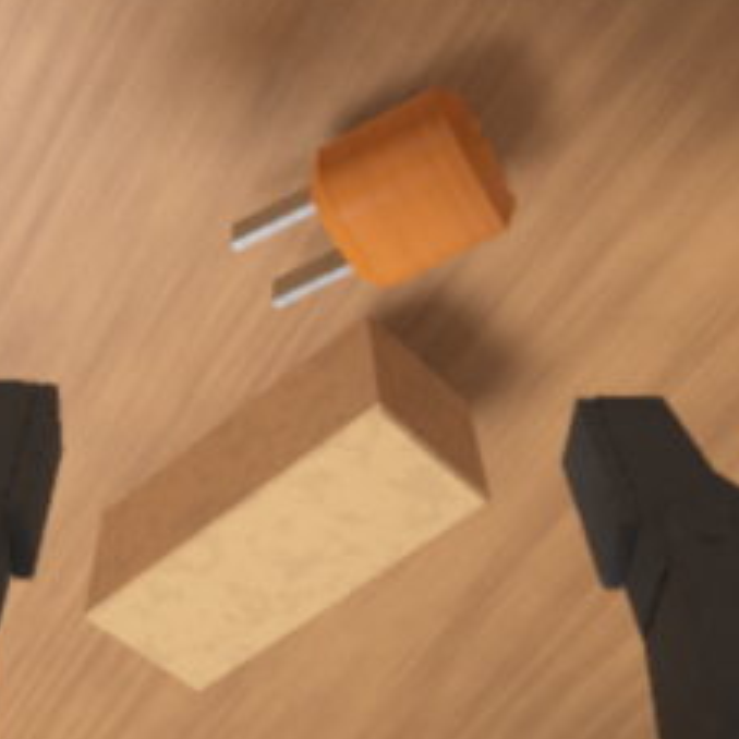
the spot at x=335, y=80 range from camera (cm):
16.5
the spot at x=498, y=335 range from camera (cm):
19.9
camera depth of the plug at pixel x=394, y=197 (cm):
15.7
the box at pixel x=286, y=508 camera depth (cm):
18.6
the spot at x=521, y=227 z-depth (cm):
18.5
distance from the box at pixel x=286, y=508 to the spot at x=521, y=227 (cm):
6.2
